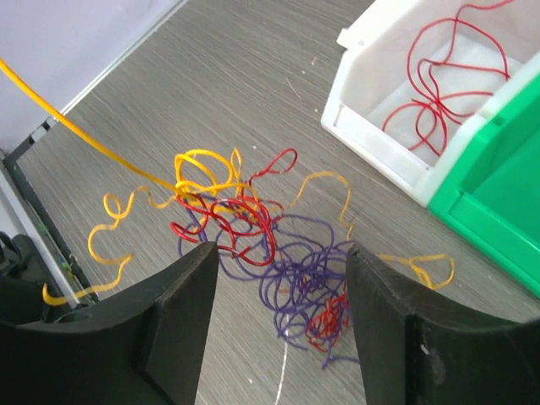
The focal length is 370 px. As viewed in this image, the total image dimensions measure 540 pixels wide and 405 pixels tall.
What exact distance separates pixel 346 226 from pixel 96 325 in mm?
265

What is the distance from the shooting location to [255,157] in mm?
374

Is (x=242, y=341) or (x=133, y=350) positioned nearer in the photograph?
(x=133, y=350)

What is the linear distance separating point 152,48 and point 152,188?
0.728ft

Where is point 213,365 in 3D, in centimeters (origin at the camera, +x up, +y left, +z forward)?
(-13.5, 4.7, 30.2)

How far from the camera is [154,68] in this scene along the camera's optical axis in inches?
19.08

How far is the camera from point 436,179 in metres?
0.25

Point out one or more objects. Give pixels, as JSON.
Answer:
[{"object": "cables", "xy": [305, 272]}]

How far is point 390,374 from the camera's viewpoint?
87 millimetres

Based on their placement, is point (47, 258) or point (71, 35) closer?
point (47, 258)

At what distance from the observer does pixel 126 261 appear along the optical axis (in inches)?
14.71

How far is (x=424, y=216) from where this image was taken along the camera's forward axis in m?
0.29

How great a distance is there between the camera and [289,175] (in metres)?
0.35

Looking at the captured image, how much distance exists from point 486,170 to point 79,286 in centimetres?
39.2

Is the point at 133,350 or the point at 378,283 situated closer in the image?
the point at 133,350

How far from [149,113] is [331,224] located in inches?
10.72

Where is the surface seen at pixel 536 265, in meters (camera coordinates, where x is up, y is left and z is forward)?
(-0.039, -0.167, 0.219)

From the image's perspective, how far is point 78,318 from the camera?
0.244 ft
